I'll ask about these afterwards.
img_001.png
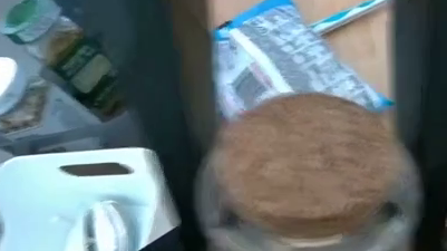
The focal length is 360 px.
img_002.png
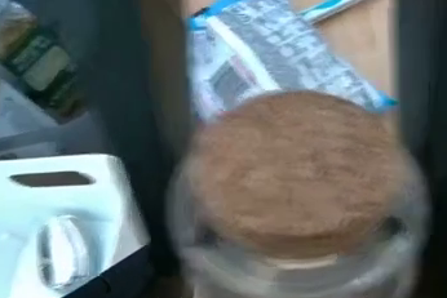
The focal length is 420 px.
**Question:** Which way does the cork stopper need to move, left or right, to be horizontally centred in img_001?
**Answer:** left

